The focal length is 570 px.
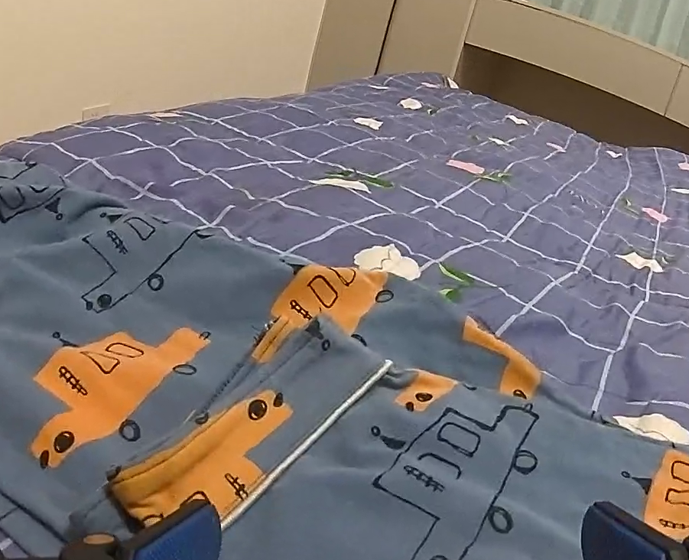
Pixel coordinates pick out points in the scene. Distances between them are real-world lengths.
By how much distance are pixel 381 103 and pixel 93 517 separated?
80.3 centimetres

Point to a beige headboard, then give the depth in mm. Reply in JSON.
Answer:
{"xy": [661, 69], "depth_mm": 1418}

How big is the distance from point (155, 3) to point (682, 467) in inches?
58.86

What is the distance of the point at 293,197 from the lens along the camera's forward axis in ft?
1.351

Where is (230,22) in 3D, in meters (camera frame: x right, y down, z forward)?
(-0.347, -0.770, 1.541)

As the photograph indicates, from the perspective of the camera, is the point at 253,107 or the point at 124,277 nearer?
the point at 124,277

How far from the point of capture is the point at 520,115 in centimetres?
113.1

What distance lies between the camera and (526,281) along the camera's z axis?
36.5 cm

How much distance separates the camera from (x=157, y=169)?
41.3 centimetres

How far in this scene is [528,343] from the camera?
29.6 centimetres

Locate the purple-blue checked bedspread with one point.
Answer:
(623, 183)

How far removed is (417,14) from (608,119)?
0.707m

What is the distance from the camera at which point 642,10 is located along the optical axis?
173.0 centimetres

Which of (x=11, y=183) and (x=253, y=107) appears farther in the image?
(x=253, y=107)

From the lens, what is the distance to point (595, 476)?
0.591ft

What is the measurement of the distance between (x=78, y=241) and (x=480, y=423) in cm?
19.2

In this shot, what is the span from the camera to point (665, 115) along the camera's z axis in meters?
1.459

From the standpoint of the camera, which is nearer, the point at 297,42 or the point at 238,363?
the point at 238,363

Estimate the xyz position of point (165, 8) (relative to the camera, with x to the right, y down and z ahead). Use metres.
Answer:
(-0.477, -0.724, 1.322)
